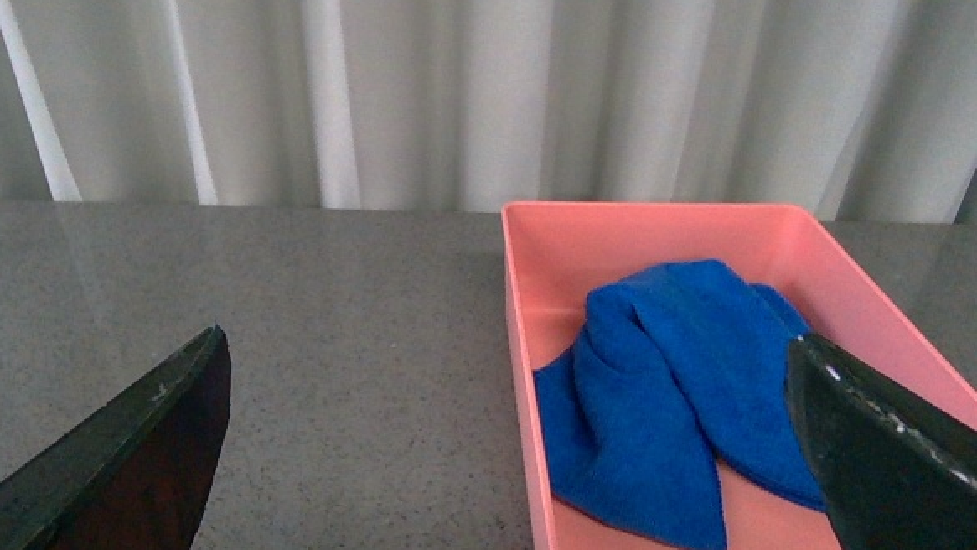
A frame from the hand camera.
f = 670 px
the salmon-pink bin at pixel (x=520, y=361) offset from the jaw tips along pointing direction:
229 mm.
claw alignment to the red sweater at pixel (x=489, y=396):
Not found.
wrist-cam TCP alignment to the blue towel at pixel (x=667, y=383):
Right by 136 mm, then down by 245 mm.
